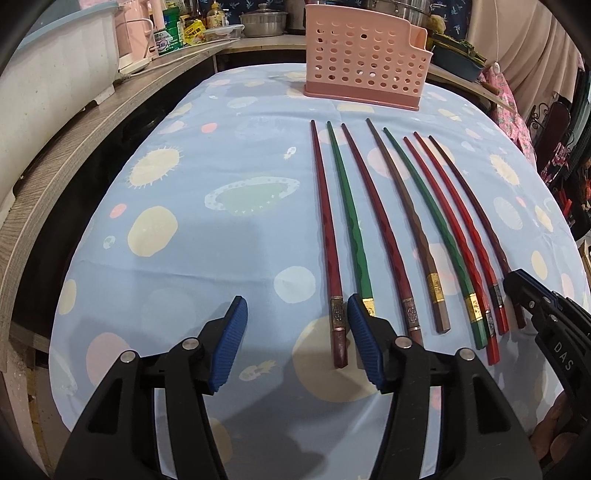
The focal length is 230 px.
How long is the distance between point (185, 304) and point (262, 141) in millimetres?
167

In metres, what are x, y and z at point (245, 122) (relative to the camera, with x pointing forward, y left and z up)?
(0.237, 0.060, 0.137)

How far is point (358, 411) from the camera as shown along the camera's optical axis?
91 millimetres

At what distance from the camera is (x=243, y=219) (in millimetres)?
159

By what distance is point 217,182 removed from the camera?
18.0 centimetres

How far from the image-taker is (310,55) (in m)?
0.235

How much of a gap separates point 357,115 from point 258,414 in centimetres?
30.7

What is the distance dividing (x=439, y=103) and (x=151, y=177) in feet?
1.601

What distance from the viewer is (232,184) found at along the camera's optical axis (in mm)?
178

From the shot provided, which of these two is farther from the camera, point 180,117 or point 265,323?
point 180,117

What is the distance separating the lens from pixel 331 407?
94 millimetres

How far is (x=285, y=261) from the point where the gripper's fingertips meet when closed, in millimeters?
24

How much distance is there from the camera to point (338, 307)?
124 mm

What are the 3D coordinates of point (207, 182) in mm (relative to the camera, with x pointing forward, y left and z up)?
(181, 76, 49)

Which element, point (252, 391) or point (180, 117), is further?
point (180, 117)

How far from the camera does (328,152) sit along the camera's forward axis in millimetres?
203

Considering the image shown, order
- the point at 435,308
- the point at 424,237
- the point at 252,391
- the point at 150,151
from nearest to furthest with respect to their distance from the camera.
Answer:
1. the point at 252,391
2. the point at 435,308
3. the point at 424,237
4. the point at 150,151

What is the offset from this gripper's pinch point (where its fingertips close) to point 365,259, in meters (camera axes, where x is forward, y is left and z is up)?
(0.010, -0.044, 0.022)

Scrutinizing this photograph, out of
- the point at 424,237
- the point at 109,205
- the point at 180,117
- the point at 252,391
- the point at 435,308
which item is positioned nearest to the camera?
the point at 252,391

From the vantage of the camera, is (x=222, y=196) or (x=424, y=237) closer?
(x=424, y=237)

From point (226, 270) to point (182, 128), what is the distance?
21.5 cm

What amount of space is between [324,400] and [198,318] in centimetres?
8.5

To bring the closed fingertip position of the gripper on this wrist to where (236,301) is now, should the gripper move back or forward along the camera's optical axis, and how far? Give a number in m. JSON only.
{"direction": "back", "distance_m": 0.020}

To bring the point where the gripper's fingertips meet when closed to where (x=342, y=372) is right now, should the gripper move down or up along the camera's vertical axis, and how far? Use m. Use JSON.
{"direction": "down", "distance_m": 0.036}

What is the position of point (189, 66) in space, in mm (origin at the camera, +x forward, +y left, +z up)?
(297, 199, 323)

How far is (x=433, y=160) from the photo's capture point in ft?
0.662

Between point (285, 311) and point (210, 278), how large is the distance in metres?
0.051
